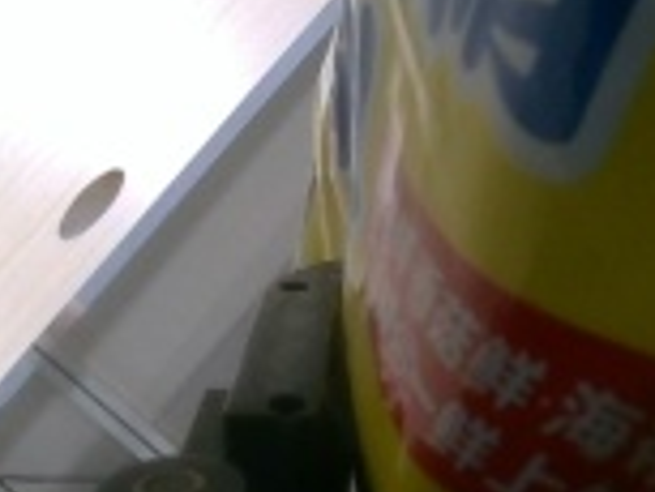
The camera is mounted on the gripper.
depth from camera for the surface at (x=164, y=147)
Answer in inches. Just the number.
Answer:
23.8
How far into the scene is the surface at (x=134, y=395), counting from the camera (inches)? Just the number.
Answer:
79.8
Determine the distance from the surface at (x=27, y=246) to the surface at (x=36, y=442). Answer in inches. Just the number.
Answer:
64.0
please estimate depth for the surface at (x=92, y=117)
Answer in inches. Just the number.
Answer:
19.1
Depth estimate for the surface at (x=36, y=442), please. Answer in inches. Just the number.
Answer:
80.5
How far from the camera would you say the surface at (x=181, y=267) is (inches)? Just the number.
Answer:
80.1
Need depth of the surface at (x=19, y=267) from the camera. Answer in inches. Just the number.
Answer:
21.9
